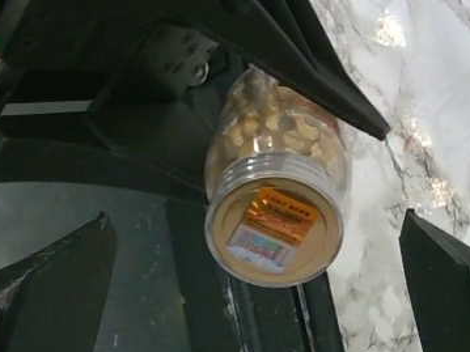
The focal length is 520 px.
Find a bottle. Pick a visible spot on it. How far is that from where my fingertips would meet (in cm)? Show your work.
Where the fingertips would meet: at (257, 227), depth ≈ 14.9 cm
Bottle: at (279, 162), depth ≈ 14.2 cm
Forward = object depth − fingertip depth = 14.2 − 14.9 = -0.7 cm
Right of the fingertips ≈ 0.6 cm
Down from the fingertips ≈ -1.9 cm
Distance = √(forward² + right² + down²) = √((-0.7)² + 0.6² + (-1.9)²) = 2.1 cm
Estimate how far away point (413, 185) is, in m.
0.373
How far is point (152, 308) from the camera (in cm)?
51.1
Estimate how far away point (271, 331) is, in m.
0.435
